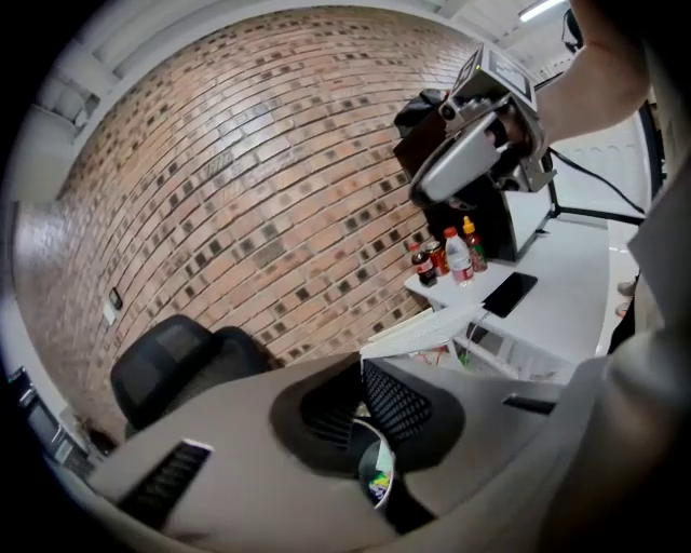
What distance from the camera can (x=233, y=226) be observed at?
43.8 cm

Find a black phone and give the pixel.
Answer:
(510, 291)

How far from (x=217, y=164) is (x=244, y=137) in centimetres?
12.8

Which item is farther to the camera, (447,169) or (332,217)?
(332,217)

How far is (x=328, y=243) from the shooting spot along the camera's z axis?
534 millimetres

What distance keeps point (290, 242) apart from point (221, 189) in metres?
0.29

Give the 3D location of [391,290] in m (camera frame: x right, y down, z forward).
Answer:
(0.145, 0.064, 0.641)

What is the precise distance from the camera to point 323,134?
467mm

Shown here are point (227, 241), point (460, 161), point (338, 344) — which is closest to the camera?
point (460, 161)

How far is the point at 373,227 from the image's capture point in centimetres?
56.9

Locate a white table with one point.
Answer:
(560, 314)

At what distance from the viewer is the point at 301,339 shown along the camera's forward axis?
0.56 meters

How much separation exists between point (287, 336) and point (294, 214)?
42.4 cm

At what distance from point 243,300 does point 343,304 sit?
13.81 inches

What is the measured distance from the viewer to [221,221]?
1.389 feet

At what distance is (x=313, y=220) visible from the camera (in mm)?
509

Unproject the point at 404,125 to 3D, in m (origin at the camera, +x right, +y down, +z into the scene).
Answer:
(0.200, -0.605, 0.516)

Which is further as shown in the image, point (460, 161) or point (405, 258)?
point (405, 258)

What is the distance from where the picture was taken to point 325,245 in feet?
1.75
